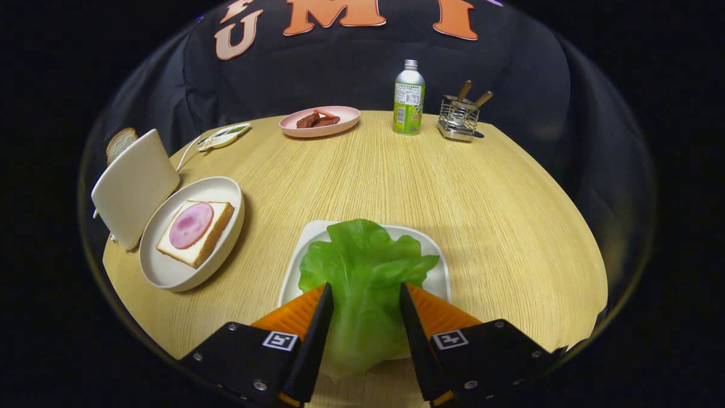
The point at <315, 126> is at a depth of 16.2 inches.
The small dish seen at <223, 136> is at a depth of 17.7 inches.
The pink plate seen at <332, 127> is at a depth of 14.8 inches.
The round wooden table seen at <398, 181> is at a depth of 10.7 inches.
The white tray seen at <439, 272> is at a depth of 5.9 inches.
